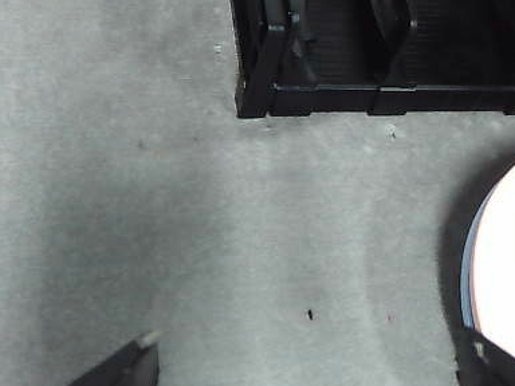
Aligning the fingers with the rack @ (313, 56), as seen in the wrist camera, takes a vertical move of 2.6 cm up.
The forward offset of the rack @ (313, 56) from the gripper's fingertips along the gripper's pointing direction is 25.9 cm.
